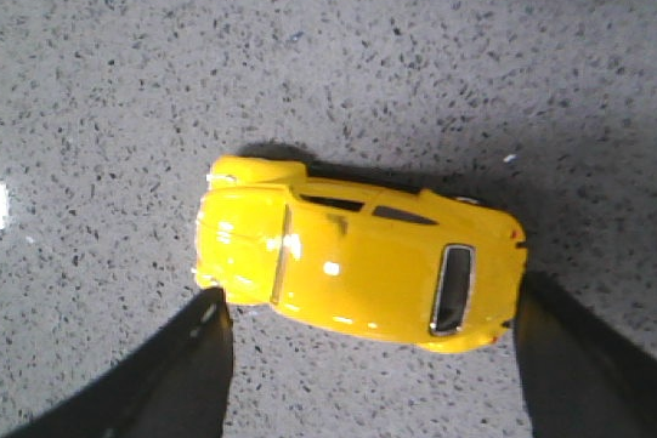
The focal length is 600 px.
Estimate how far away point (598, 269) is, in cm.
18.7
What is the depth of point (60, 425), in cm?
7.1
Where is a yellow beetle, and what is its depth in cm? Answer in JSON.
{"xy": [373, 261], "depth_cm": 16.5}
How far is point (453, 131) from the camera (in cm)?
19.4
